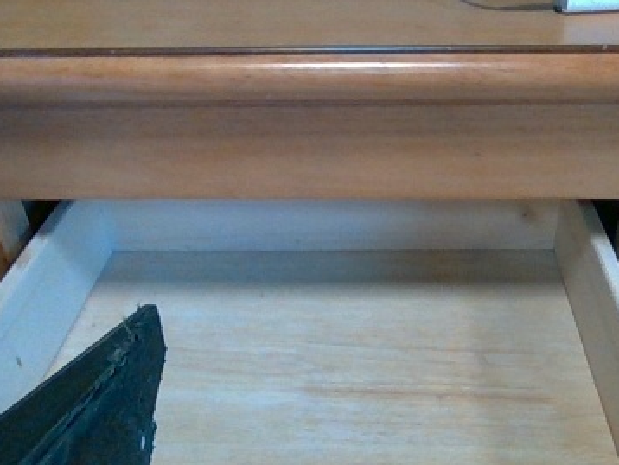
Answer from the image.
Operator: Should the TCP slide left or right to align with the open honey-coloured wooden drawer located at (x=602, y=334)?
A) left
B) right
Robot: B) right
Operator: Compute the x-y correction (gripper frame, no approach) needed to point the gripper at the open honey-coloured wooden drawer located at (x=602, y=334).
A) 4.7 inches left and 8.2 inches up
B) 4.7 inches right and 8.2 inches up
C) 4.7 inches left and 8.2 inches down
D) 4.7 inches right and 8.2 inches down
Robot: D) 4.7 inches right and 8.2 inches down
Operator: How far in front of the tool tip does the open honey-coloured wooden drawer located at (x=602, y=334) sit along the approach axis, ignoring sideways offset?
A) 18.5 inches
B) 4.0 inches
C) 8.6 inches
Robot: C) 8.6 inches
